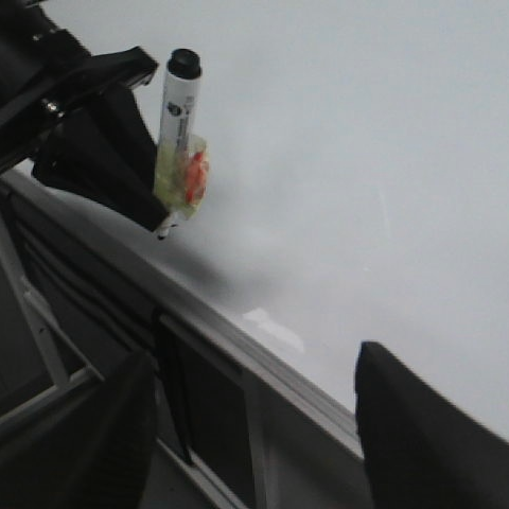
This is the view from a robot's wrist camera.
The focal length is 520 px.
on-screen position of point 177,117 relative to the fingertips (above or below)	above
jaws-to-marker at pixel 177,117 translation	3.5 cm to the left / 4.1 cm up / 15.0 cm forward
